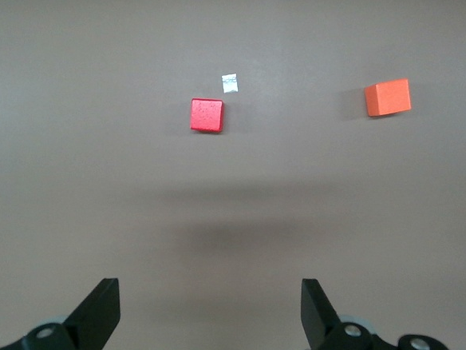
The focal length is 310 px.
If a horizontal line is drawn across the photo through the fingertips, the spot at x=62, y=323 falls below it.
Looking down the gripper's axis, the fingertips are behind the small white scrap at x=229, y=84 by 38.2 cm.
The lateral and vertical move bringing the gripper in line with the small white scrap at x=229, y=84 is 0.7 cm right and 17.4 cm up.
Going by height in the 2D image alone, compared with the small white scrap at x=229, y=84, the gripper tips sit lower.
